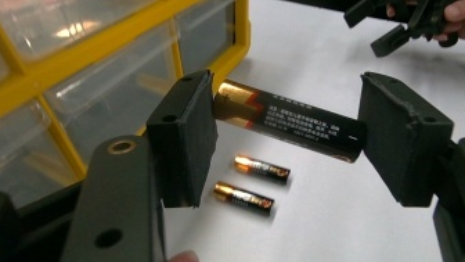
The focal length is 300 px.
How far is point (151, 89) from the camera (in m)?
0.265
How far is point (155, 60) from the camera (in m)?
0.256
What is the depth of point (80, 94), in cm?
18.6
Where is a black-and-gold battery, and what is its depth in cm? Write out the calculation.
Location: (230, 194)
Edges: (215, 189), (272, 208)
Size in the image = √((272 − 215)² + (208 − 189)²) = 60 px
Real size ≈ 4.8 cm
Depth = focal length × real size / size in the image = 300 × 4.8 / 60 = 24.0 cm
